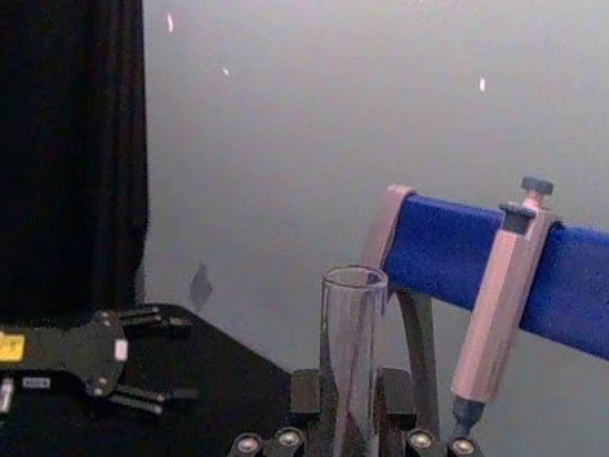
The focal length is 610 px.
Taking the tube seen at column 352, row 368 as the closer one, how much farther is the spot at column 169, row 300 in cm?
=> 90.3 centimeters
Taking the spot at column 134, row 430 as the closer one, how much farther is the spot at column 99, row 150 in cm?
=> 43.1 centimeters
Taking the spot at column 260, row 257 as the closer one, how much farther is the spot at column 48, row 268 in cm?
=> 24.8 centimeters
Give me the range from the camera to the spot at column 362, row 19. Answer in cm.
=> 63.0 centimeters
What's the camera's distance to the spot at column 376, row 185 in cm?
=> 63.4 centimeters
